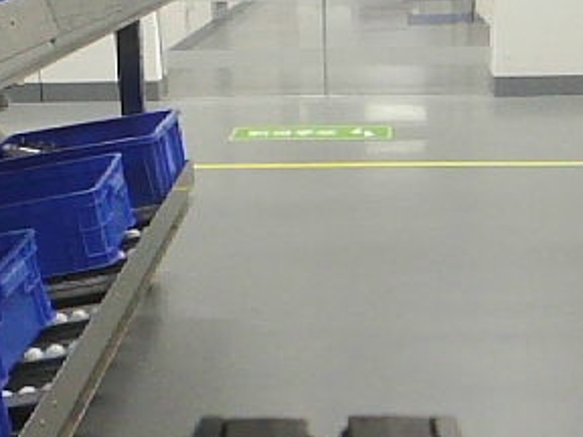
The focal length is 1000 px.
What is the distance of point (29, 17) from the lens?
134.6 centimetres

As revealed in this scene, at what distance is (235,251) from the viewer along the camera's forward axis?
3.02 m

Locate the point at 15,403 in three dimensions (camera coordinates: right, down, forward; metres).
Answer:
(-0.370, 0.249, 1.363)

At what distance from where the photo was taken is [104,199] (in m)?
1.96

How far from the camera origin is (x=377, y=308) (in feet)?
8.39

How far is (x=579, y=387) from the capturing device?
6.916 ft

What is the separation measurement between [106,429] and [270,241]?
3.823 feet

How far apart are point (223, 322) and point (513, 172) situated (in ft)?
5.43

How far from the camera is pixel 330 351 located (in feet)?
7.63

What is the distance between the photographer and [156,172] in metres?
2.31

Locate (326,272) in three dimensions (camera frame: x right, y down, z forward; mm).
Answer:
(103, 152, 2816)

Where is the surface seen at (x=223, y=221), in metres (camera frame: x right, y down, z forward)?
(-0.219, 0.011, 3.293)

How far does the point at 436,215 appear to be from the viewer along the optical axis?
10.757ft

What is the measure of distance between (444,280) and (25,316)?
140.4 cm

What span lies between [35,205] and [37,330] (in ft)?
1.07

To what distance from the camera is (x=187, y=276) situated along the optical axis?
2.82 m

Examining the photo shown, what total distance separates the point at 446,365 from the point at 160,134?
854 mm

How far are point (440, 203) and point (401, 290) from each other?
0.81m
